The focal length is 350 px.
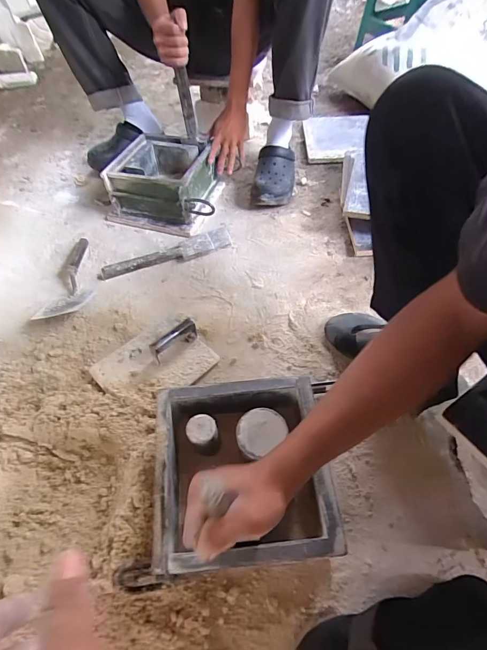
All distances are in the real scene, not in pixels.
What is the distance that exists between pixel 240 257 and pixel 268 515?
0.659m

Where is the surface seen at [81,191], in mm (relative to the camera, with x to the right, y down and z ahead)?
(-472, -388, 1024)

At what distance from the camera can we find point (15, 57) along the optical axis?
1417 mm

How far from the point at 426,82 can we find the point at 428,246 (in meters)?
0.216

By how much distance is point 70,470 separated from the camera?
1.884 ft

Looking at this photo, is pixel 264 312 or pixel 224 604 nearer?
pixel 224 604

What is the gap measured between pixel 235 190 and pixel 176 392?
694 mm

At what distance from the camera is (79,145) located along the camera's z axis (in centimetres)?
117.2

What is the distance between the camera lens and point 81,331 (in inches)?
30.31

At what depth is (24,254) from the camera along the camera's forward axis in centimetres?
89.3

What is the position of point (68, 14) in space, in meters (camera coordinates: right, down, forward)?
(-0.398, -0.706, 0.807)

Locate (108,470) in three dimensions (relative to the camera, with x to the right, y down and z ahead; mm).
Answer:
(-225, 242, 581)

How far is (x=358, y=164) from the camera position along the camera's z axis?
3.036 ft

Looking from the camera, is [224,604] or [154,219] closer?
[224,604]

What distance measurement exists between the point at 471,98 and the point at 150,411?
25.23 inches

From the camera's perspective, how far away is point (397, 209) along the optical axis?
519 millimetres

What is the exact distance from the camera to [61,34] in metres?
0.840

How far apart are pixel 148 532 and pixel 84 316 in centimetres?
48.6

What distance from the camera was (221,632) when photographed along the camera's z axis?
478 millimetres

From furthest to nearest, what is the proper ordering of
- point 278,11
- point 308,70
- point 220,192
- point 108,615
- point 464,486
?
point 220,192
point 308,70
point 278,11
point 464,486
point 108,615

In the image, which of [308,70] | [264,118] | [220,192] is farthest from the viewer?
[264,118]

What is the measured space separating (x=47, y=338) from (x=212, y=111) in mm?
853

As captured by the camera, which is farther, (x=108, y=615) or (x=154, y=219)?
(x=154, y=219)
